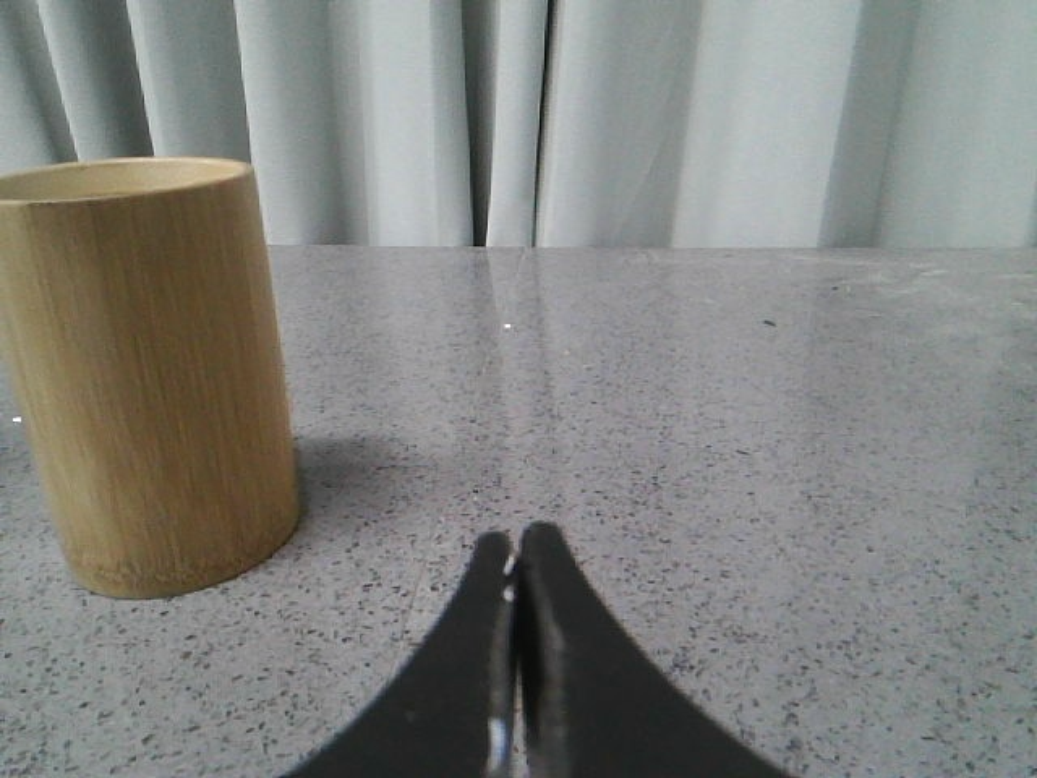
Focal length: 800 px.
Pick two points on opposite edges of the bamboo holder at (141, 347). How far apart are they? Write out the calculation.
Physical span ≈ 14.8 cm
Opposite edges: (113, 160), (176, 592)
Apparent span = sqrt((176 - 113)^2 + (592 - 160)^2) = 437 px
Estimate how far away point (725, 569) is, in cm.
26.7
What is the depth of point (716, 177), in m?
0.661
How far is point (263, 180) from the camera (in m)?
0.685
